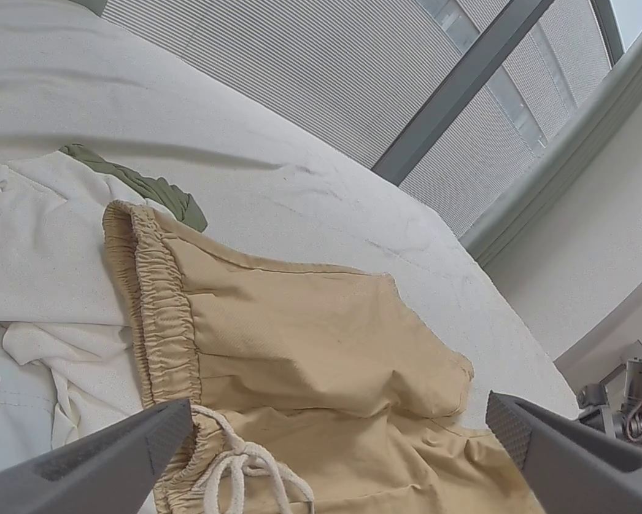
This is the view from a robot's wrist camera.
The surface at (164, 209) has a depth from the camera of 11 in.
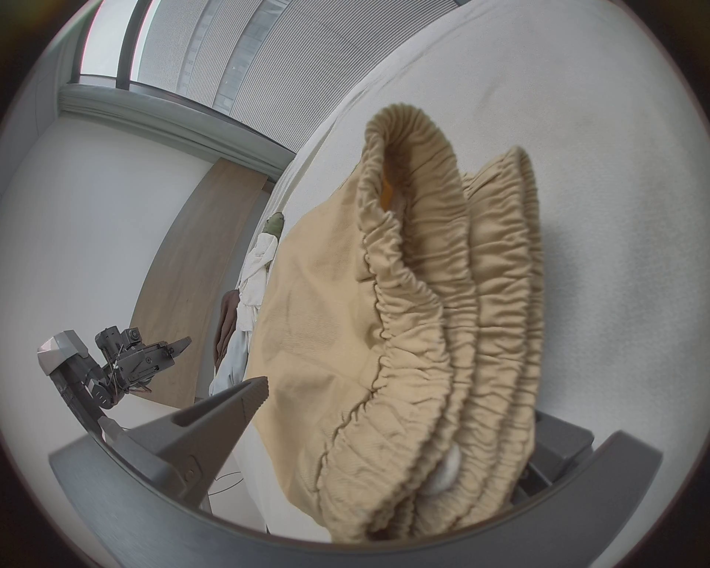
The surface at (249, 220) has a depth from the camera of 42 in.
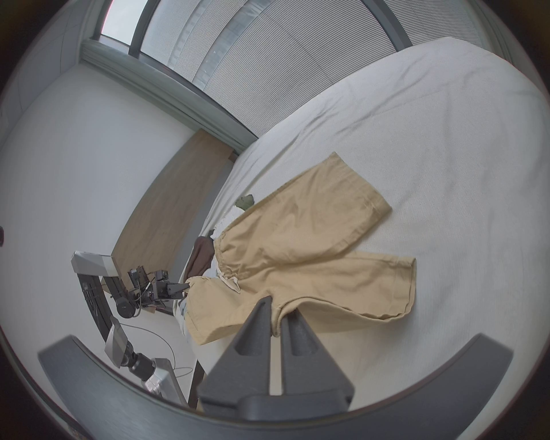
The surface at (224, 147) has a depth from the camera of 51 in.
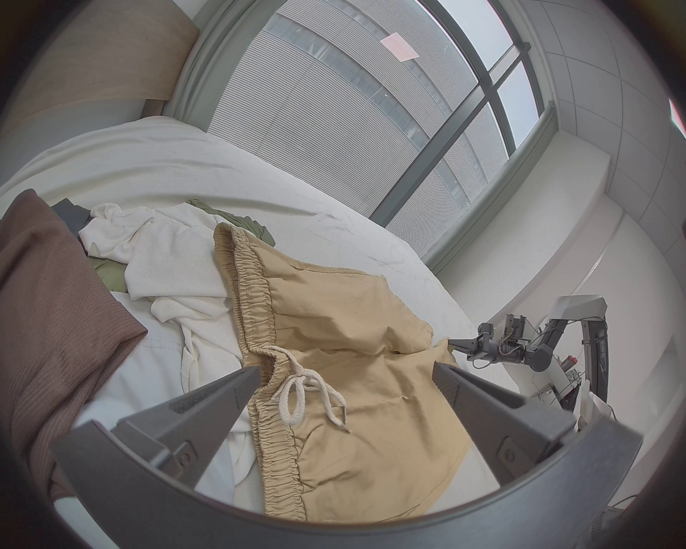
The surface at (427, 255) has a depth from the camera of 70 in.
